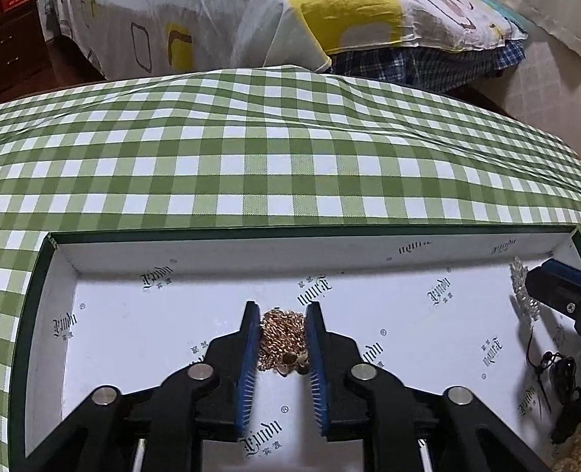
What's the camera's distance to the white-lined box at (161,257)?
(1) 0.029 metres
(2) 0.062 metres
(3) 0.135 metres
3
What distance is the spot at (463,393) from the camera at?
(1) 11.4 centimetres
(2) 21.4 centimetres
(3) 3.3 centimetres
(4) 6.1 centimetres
4
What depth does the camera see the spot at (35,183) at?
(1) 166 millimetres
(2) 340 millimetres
1
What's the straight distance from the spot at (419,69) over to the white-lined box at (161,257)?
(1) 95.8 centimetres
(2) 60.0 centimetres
2
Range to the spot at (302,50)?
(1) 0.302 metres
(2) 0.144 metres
1
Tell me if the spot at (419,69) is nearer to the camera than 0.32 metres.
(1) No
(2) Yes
1
